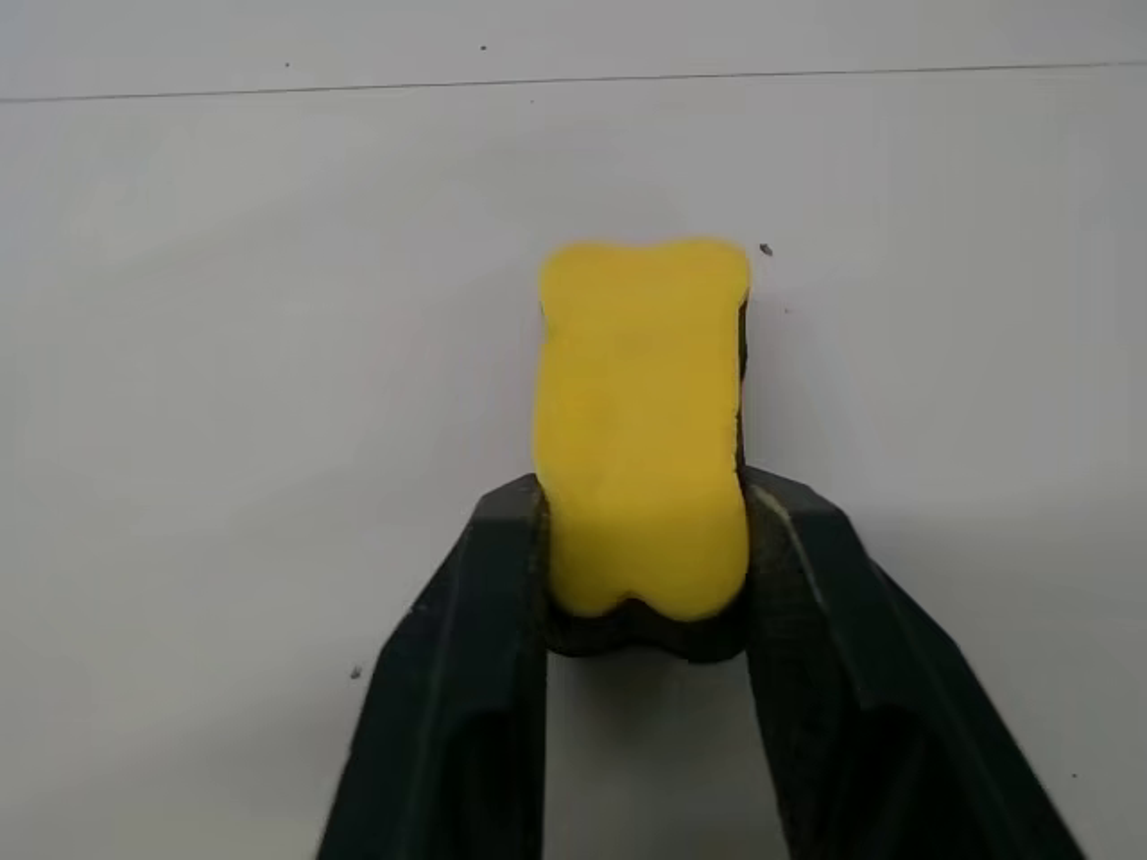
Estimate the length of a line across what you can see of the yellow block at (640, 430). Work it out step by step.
Physical size: about 2.6 cm
Endpoints: (533, 430), (737, 430)
Apparent size = 737 - 533 = 204 px
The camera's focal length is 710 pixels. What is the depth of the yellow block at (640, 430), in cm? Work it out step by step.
Distance = focal length * physical size / apparent size = 710 * 2.6 / 204 = 9.0 cm
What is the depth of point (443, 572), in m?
0.070
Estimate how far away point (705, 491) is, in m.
0.086
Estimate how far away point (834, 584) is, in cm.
6.6
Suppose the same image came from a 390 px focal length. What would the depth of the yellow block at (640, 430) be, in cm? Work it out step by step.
Distance = focal length * physical size / apparent size = 390 * 2.6 / 204 = 5.0 cm
